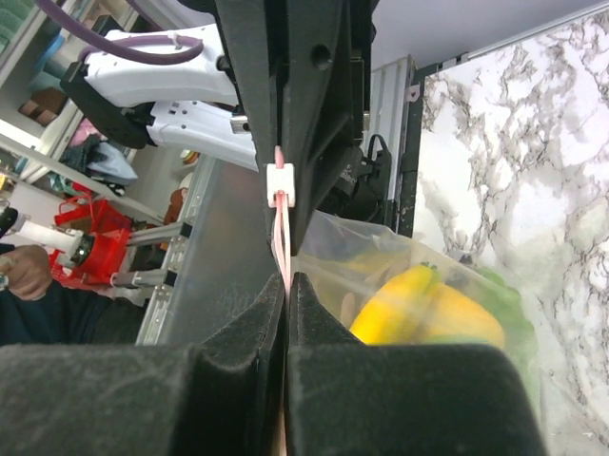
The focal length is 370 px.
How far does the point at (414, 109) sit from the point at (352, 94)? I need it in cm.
45.4 cm

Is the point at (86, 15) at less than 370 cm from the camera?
yes

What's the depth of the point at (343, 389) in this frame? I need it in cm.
3.2 cm

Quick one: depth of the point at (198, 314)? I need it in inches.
28.0 in

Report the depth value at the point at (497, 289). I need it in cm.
37.5 cm

